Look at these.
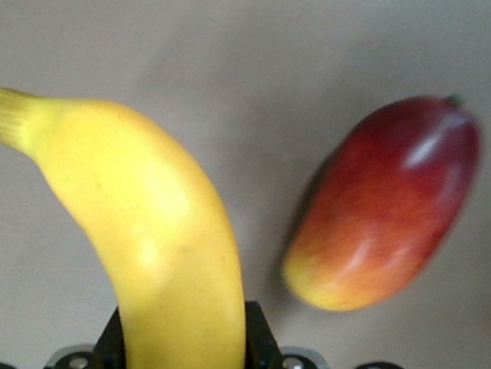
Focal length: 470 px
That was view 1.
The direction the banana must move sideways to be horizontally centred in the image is right.
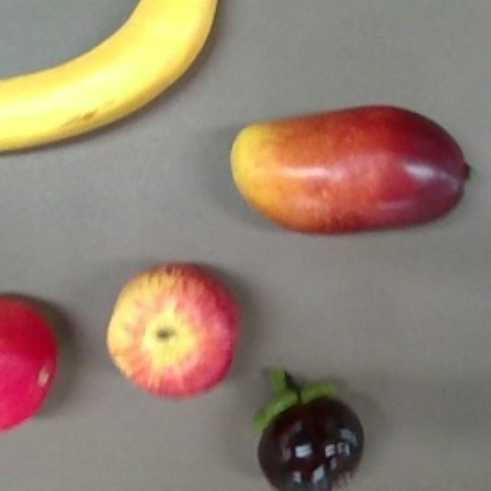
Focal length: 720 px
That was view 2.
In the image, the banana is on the left.
